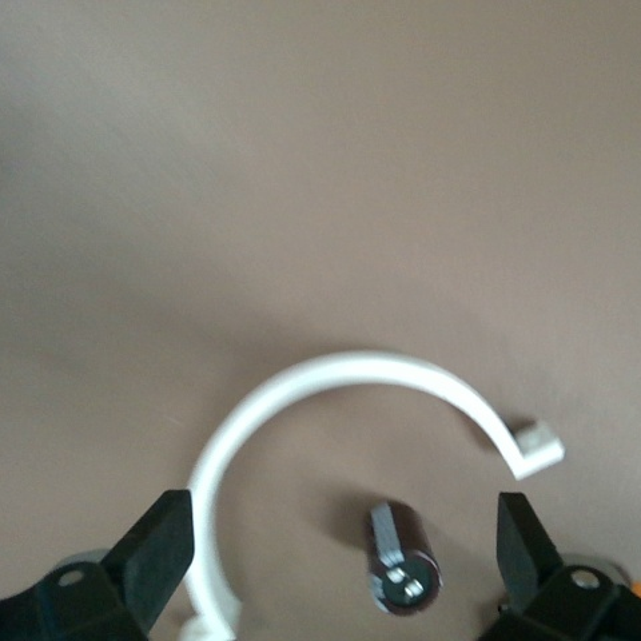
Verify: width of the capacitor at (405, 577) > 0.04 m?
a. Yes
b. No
b.
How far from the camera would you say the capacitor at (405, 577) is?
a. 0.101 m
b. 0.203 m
b.
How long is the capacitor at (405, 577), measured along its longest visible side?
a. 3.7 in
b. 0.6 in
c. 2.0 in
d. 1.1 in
c.
